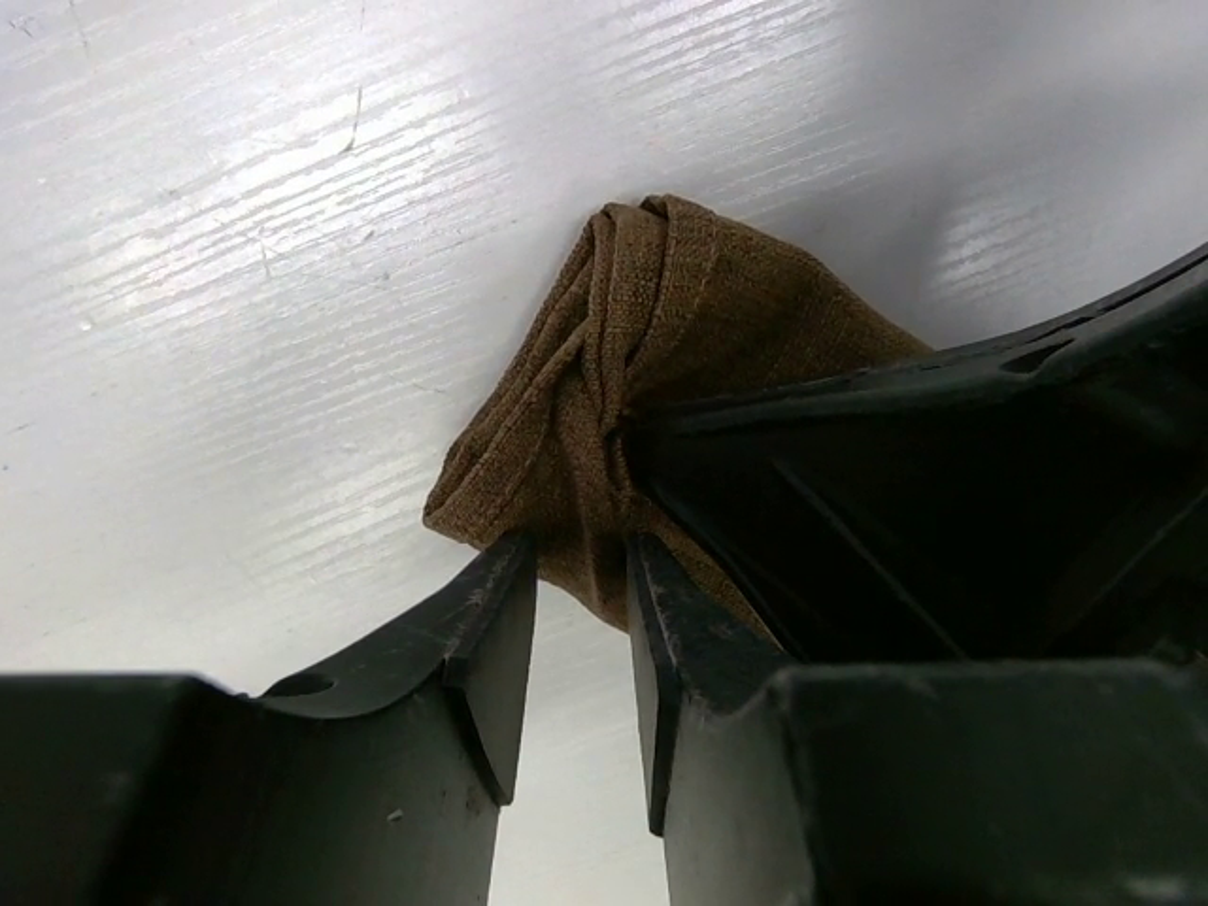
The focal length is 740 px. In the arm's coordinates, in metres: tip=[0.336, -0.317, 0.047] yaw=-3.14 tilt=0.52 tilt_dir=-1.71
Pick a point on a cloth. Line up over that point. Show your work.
Cloth: at (676, 302)
Spot straight below the gripper: (580, 543)
Gap right in the picture ≈ 0.019 m
Gap up in the picture ≈ 0.047 m
Picture right, in the arm's axes = (cos(yaw), sin(yaw)) = (cos(-3.14), sin(-3.14)) = (-1.000, -0.002)
Picture up, in the arm's axes = (-sin(yaw), cos(yaw)) = (0.002, -1.000)
Move = gap right * picture right + gap up * picture up = 0.019 * (-1.000, -0.002) + 0.047 * (0.002, -1.000) = (-0.019, -0.047) m
Target = tip + move = (0.336, -0.317) + (-0.019, -0.047) = (0.317, -0.364) m
Distance to move = sqrt((-0.019)^2 + (-0.047)^2) = 0.051 m
Lined up before the move (within 0.02 m)? 0.051 >= 0.02, so no
